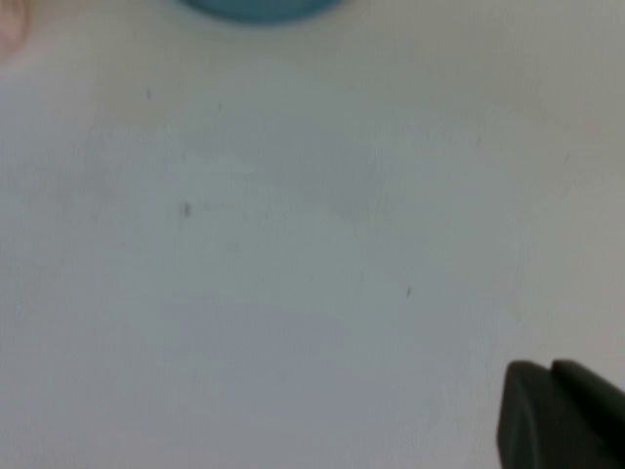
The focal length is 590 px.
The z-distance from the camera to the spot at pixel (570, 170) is 14.1 in.
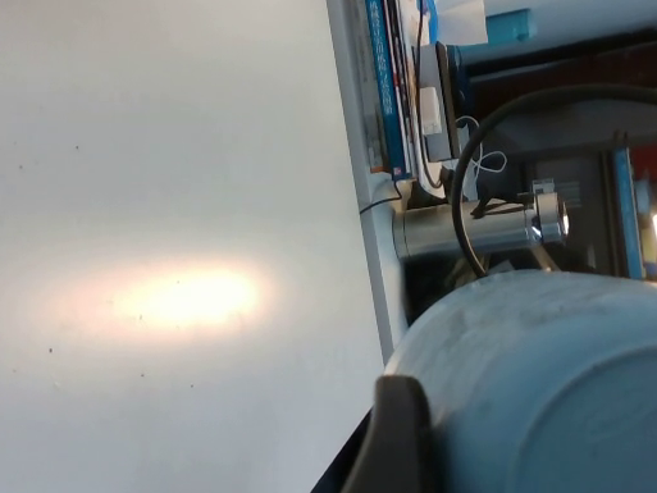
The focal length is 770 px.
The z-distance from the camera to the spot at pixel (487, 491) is 4.1 in.
